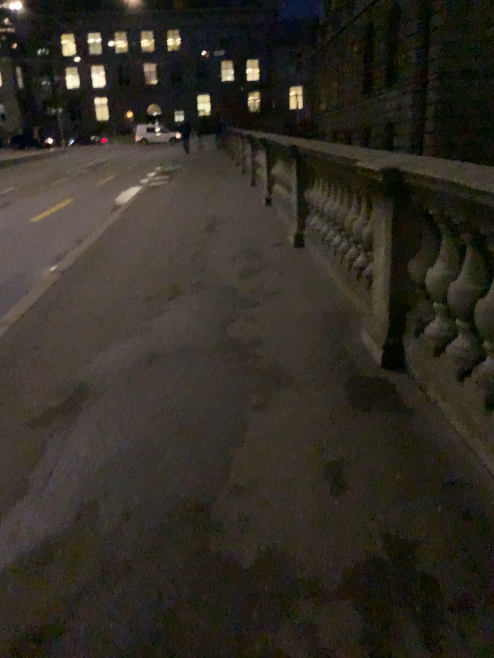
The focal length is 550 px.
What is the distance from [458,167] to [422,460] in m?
1.19

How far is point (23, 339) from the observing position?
3.91 metres

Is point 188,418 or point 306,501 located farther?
point 188,418

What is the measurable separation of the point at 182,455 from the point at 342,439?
0.69 m

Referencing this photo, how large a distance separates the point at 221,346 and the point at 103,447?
46.7 inches

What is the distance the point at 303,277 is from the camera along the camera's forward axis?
477 cm

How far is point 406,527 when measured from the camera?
72.1 inches

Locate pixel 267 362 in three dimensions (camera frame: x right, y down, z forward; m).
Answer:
(0.13, 0.24, 3.19)

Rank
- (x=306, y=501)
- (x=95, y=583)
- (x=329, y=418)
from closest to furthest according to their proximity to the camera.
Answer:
(x=95, y=583), (x=306, y=501), (x=329, y=418)

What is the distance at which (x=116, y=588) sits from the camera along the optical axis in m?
1.68

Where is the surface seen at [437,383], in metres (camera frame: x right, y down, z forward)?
(0.85, 0.27, 2.46)

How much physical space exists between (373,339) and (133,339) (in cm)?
158

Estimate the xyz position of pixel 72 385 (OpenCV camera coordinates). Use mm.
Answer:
(-980, 360, 3109)

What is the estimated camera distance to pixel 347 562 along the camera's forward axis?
5.63 feet

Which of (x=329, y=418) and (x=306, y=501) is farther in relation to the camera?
(x=329, y=418)

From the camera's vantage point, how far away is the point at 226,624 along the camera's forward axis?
5.05ft

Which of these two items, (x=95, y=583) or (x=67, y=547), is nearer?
(x=95, y=583)

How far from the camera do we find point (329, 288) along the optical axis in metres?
4.44

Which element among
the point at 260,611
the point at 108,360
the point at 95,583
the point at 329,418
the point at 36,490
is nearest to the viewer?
the point at 260,611

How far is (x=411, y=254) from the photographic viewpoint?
284 cm

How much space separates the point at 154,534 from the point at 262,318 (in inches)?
85.1

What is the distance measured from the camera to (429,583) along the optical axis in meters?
1.61

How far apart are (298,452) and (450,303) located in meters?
0.94
